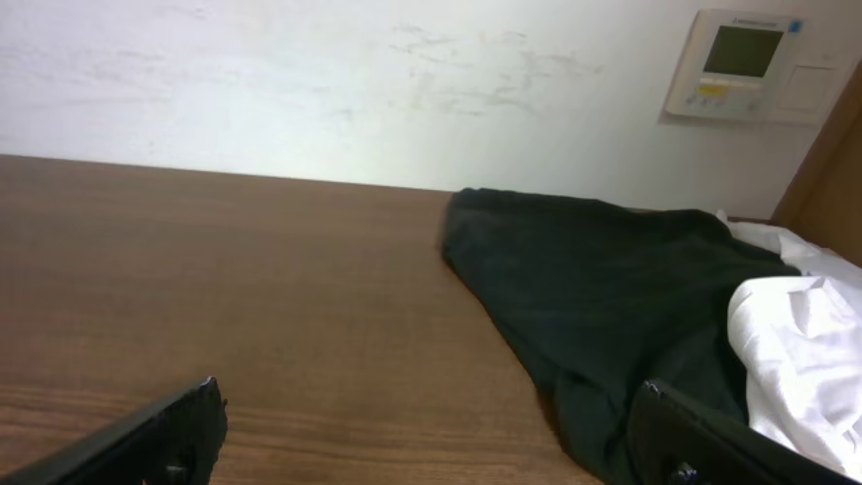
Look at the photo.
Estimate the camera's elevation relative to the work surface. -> 25.1 cm.
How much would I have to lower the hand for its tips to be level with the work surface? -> 17.4 cm.
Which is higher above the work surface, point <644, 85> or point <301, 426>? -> Point <644, 85>.
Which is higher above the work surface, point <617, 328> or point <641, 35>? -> Point <641, 35>.
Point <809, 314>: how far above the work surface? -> 7.7 cm.
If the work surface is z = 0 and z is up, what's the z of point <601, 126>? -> 10.9 cm.
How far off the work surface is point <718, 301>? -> 5.0 cm.
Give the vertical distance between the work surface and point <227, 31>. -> 18.6 cm.
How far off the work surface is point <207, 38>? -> 17.6 cm.
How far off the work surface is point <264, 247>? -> 0.0 cm.
